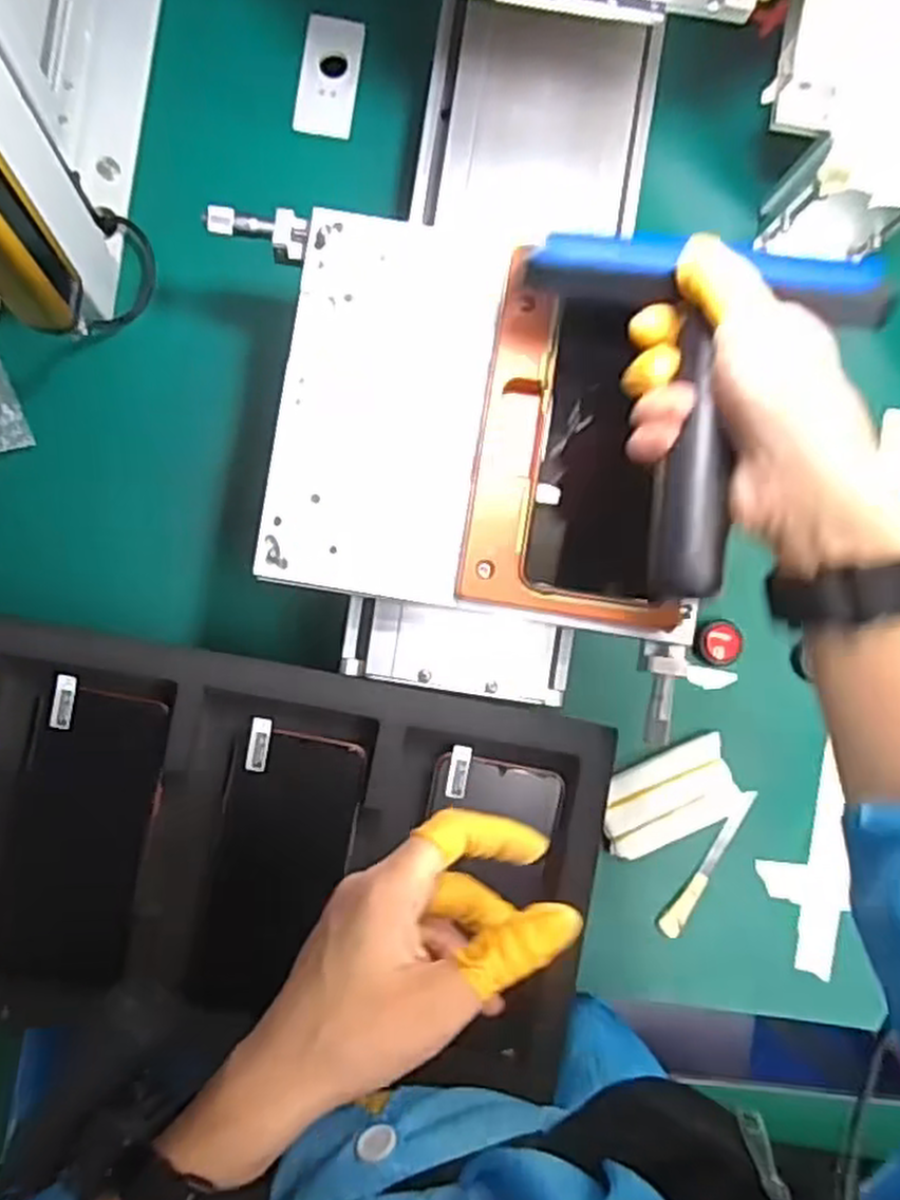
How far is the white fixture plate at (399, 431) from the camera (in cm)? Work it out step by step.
Endpoints: (411, 223), (351, 594)
Real span ≈ 20.1 cm
Span in the image = √((411 - 351)² + (594 - 223)²) = 376 px
Focal length ≈ 830 px
Distance = focal length × real span / span in the image = 830 × 20.1 / 376 = 44.4 cm
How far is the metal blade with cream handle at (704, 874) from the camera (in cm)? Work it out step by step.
Endpoints: (757, 794), (663, 935)
Real span ≈ 11.5 cm
Span in the image = √((757 - 663)² + (935 - 794)²) = 169 px
Distance = focal length × real span / span in the image = 830 × 11.5 / 169 = 56.5 cm
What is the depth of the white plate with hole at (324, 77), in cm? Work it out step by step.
Endpoints: (338, 17), (319, 137)
Real span ≈ 8.1 cm
Span in the image = √((338 - 319)² + (137 - 17)²) = 121 px
Distance = focal length × real span / span in the image = 830 × 8.1 / 121 = 55.6 cm
